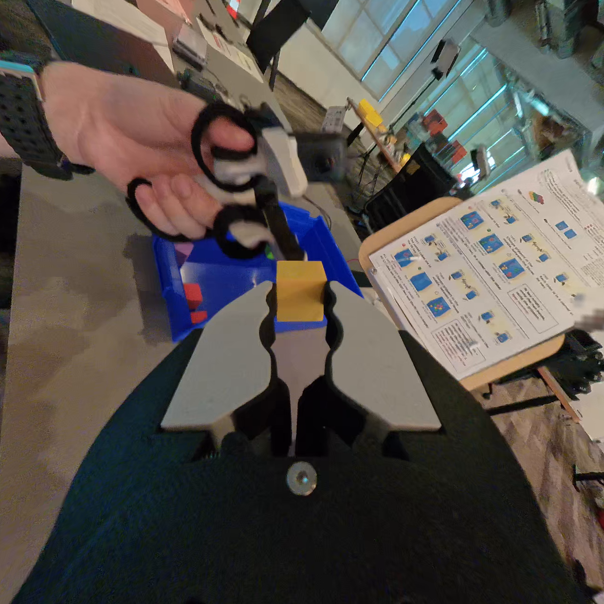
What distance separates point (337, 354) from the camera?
0.08 metres

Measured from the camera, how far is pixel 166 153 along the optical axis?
0.19 meters

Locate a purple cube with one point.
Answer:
(183, 250)

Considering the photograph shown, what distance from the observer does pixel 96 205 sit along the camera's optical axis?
341mm

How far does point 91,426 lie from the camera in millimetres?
230

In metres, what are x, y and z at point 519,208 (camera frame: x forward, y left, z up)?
(0.492, -0.418, 0.179)

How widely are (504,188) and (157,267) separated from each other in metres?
0.63

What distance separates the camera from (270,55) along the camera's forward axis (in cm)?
174.5

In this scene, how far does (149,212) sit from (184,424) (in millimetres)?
186

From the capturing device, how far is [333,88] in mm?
4955

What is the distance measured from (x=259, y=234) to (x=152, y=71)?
72.4cm

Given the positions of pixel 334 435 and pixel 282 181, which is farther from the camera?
pixel 334 435

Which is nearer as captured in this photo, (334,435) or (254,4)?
(334,435)

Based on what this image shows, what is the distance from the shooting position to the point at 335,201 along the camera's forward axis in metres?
2.92

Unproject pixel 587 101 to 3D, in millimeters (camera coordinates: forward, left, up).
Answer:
(3555, -3952, 2766)

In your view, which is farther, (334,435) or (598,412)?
(598,412)

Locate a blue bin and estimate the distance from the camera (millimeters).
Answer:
[172, 287], 288 millimeters

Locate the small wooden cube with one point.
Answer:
[300,291]

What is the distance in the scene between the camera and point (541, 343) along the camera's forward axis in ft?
1.42

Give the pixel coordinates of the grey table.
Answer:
[72,311]

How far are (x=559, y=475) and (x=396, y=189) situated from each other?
11.799 ft
